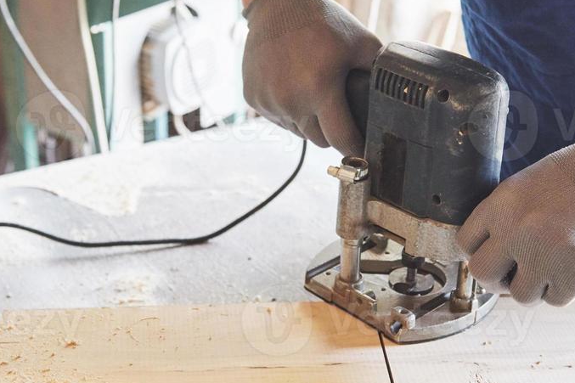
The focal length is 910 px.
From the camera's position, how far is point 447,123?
83 cm

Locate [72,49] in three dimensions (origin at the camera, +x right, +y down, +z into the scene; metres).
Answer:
(-0.61, -0.40, 2.61)

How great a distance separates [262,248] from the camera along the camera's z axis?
122 centimetres

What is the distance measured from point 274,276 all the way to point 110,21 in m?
1.42

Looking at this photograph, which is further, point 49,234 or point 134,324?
point 49,234

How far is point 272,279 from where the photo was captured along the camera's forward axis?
3.77 feet

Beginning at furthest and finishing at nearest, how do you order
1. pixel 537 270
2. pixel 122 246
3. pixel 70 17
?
pixel 70 17
pixel 122 246
pixel 537 270

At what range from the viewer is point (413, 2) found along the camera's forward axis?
9.62 feet

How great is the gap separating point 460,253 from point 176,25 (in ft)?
5.31

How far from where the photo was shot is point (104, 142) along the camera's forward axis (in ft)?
7.92

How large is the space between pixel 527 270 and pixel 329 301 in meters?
0.25

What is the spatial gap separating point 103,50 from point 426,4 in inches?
43.9

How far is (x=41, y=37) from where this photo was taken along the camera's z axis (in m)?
2.71

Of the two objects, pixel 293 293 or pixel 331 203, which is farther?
pixel 331 203

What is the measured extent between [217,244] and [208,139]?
1.09 ft

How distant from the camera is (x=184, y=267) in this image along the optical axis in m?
1.18

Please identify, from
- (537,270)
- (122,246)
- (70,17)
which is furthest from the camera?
(70,17)

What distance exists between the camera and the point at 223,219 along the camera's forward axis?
1284 millimetres

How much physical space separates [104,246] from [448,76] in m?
0.57

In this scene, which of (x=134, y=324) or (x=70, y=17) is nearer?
(x=134, y=324)

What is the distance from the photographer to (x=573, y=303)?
1016mm

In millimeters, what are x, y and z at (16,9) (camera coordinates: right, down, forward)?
(-808, -544, 2744)

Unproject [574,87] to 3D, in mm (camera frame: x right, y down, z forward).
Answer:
(347, -126, 1078)
